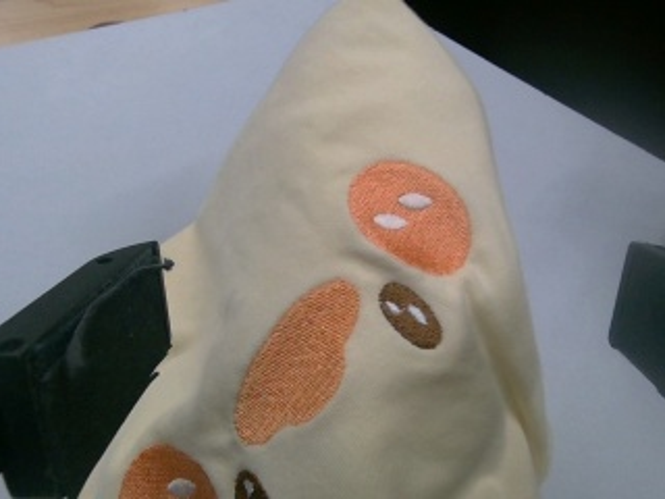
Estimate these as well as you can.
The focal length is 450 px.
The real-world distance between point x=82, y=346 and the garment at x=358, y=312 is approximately 0.052 meters.
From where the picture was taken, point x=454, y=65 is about 0.134 meters away.
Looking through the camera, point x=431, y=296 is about 0.098 meters away.
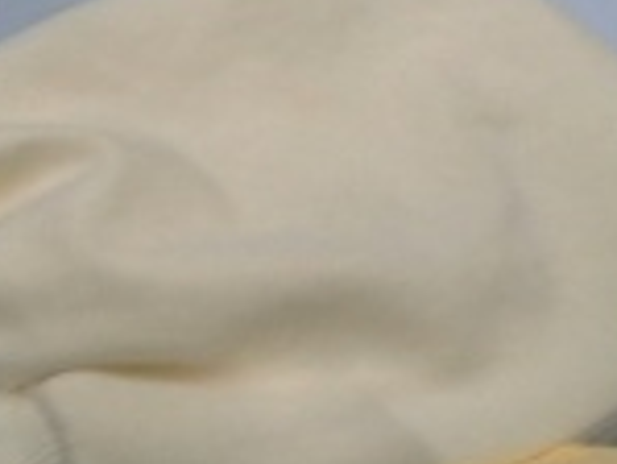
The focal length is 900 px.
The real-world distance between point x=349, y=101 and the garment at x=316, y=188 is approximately 0.028 meters.
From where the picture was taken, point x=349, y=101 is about 0.194 meters away.
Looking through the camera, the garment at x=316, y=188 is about 0.175 meters away.
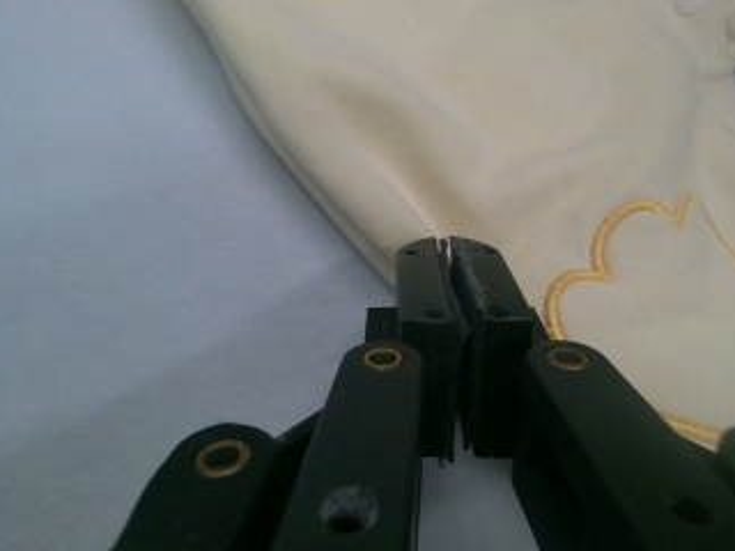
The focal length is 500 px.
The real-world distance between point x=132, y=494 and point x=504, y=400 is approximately 0.067 meters.
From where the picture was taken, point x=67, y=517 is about 0.086 meters away.
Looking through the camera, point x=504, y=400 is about 0.076 meters away.
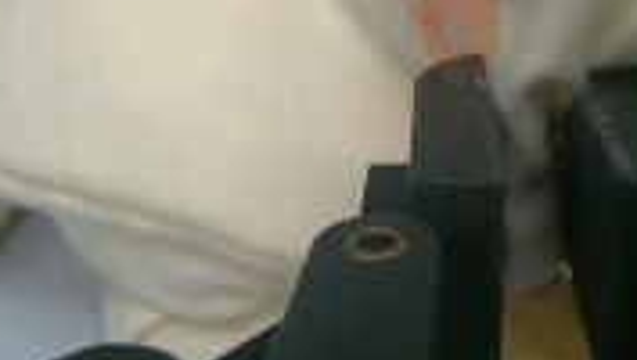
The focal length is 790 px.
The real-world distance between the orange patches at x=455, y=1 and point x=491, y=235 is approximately 0.036 meters.
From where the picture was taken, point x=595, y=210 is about 0.081 meters away.
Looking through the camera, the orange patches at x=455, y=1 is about 0.098 meters away.
